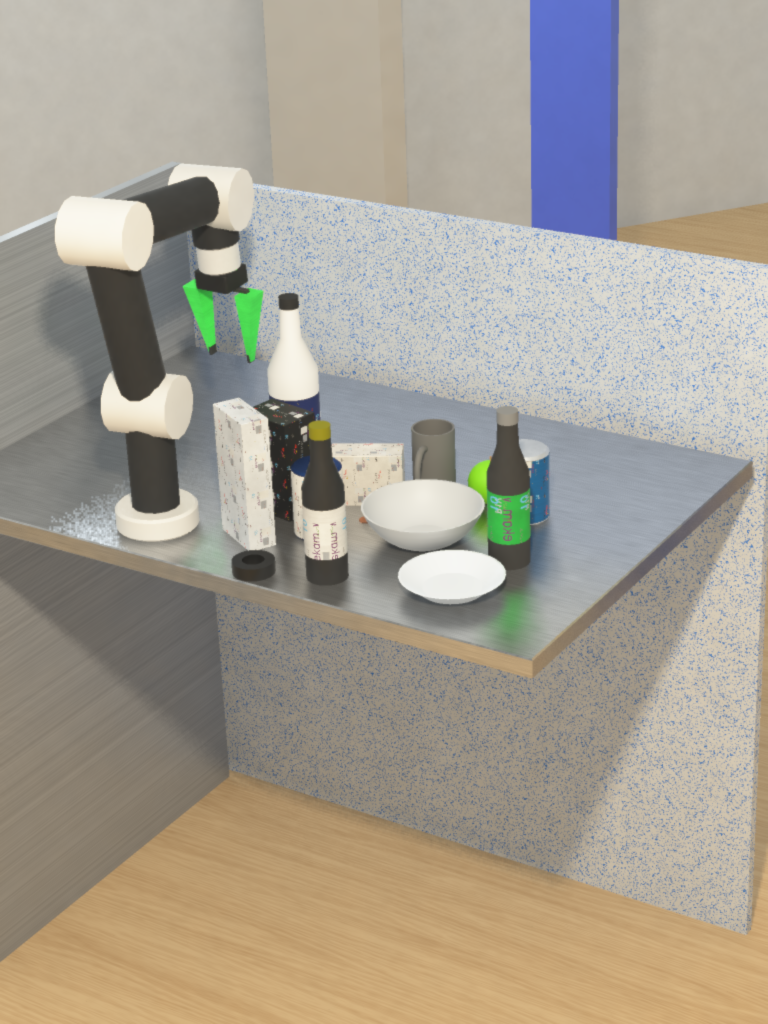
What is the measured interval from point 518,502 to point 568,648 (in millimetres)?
773

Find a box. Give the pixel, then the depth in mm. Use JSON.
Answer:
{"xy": [369, 468], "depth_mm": 3268}

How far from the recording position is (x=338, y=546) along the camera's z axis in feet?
10.00

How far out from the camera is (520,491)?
3.04 m

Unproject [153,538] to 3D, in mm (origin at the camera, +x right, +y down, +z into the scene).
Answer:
(-335, 39, 3205)

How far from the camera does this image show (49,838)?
12.657 ft

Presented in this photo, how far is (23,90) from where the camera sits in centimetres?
633.0

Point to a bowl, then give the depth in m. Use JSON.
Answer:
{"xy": [423, 513], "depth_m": 3.235}

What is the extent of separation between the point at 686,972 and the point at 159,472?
4.237 ft

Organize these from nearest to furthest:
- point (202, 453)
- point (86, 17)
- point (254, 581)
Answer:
1. point (254, 581)
2. point (202, 453)
3. point (86, 17)

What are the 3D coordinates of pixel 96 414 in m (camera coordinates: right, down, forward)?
(-0.477, -0.162, 3.652)

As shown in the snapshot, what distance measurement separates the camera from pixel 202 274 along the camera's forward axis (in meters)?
3.35

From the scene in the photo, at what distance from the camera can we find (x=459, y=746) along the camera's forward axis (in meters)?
3.99

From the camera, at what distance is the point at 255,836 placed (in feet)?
13.55

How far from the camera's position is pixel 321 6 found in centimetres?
630.1

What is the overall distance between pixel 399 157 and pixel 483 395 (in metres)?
2.93

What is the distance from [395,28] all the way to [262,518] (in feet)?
11.29

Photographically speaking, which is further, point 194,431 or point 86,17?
point 86,17

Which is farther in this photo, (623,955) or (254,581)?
(623,955)
